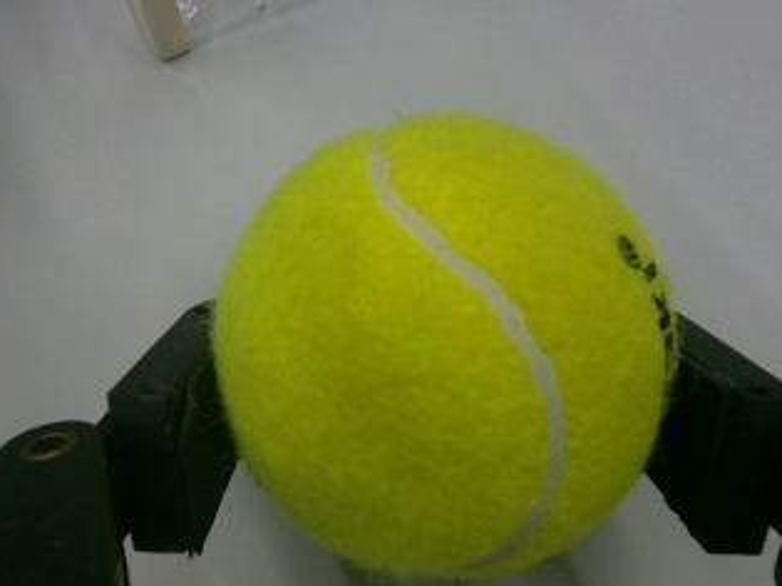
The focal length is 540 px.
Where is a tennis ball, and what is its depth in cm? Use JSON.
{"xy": [443, 336], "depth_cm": 5.2}
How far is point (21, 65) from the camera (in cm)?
16.6
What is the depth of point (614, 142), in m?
0.143
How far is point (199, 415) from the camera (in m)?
0.073
